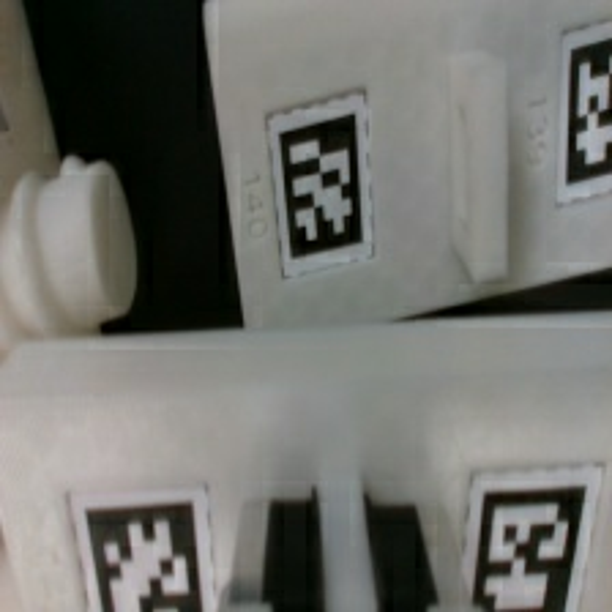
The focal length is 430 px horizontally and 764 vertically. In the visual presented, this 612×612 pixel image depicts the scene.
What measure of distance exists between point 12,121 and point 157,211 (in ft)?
0.13

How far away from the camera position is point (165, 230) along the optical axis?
0.13 metres

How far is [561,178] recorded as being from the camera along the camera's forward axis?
0.12 metres

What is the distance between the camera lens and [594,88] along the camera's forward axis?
0.361 feet

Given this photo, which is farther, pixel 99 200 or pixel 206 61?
pixel 206 61

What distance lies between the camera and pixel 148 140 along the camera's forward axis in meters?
0.12

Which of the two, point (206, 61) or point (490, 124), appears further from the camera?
point (206, 61)

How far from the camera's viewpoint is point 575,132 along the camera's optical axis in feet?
0.37

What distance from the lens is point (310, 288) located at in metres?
0.12

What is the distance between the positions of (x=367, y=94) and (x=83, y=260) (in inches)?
2.76

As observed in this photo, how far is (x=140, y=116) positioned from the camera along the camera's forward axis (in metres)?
0.12

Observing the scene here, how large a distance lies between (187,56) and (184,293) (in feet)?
0.13

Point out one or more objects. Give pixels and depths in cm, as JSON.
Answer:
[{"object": "round white knob", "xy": [66, 241], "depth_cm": 9.2}, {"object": "white panel", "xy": [411, 260], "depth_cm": 11.9}]

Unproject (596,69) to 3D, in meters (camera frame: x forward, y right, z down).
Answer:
(0.109, 0.072, -0.033)

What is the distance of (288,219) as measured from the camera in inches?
4.58

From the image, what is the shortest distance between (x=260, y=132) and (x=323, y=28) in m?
0.02

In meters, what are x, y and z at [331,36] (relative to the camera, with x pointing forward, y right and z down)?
(0.107, 0.005, -0.037)
